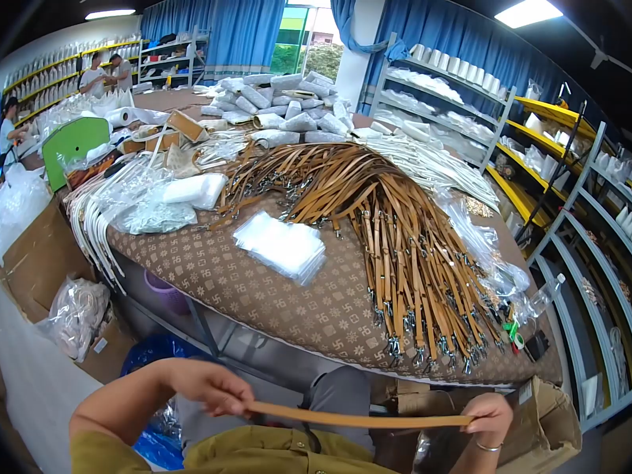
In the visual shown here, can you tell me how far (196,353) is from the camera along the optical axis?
0.875 metres

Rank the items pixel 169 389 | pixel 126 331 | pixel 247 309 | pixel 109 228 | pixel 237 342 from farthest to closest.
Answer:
1. pixel 237 342
2. pixel 126 331
3. pixel 109 228
4. pixel 247 309
5. pixel 169 389

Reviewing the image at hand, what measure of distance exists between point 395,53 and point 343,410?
3.762 metres

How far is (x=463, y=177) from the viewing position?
1262mm

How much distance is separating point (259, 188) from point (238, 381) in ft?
2.191

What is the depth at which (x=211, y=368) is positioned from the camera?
0.245 m

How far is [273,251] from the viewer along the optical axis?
57.7cm

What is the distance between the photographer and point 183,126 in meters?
0.854

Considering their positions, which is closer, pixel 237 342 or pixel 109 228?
pixel 109 228

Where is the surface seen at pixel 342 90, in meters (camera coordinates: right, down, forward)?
(0.424, -2.523, 3.637)

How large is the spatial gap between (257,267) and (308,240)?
0.143m

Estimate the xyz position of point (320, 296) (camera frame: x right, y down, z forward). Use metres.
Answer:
(0.010, 0.132, 0.529)

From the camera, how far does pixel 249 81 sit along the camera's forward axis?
1414mm

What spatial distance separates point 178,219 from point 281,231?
304 millimetres

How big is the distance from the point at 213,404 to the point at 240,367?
2.629ft

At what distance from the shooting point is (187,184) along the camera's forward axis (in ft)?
2.096

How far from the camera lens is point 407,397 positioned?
2.484ft

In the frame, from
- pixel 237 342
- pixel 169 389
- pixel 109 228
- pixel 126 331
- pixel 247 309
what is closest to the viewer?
pixel 169 389

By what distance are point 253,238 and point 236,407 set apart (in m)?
0.430

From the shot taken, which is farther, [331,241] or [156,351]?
[156,351]

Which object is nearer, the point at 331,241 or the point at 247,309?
the point at 247,309

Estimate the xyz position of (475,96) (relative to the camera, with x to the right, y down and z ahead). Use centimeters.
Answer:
(280.9, -255.0, 313.0)

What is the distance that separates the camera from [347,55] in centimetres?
304.1
